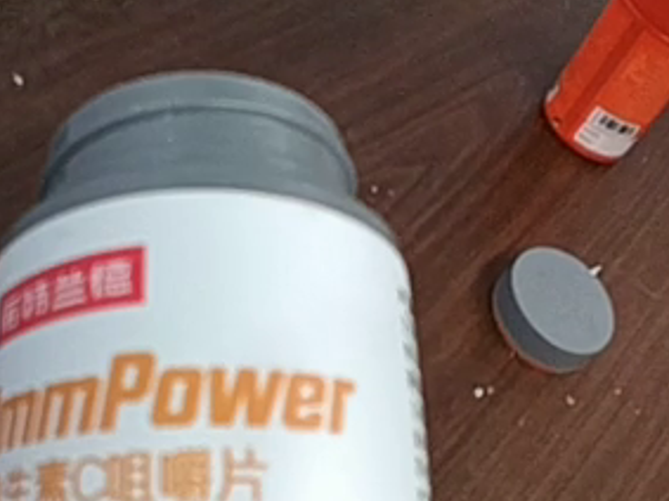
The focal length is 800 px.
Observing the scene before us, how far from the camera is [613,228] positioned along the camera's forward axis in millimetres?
392

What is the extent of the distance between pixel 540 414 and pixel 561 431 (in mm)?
11

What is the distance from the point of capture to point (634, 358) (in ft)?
1.130

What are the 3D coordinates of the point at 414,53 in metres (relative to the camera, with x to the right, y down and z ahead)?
(0.045, -0.106, 0.421)

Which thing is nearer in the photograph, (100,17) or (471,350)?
(471,350)

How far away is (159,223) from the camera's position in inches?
2.92

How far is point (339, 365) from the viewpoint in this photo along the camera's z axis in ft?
0.241

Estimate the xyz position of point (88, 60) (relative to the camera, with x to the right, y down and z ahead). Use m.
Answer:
(-0.107, -0.088, 0.341)

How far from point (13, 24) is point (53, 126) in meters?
0.071

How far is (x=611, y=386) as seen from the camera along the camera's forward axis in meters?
0.329

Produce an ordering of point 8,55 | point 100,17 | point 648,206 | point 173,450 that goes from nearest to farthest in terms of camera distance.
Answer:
point 173,450 < point 8,55 < point 100,17 < point 648,206

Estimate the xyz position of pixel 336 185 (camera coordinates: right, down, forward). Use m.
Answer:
(0.000, -0.008, 0.093)

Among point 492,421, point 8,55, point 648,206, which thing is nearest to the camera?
point 492,421

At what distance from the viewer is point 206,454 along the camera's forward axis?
6.4 centimetres

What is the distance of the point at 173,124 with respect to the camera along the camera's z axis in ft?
0.284

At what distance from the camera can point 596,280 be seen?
0.336 meters

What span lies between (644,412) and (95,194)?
30.7 cm

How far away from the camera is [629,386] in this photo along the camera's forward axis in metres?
0.333

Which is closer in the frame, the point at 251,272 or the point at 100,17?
the point at 251,272

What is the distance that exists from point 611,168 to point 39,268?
394mm

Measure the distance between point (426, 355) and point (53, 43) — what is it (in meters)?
0.214

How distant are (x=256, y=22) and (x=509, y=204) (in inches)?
6.01

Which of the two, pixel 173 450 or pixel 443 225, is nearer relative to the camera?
pixel 173 450
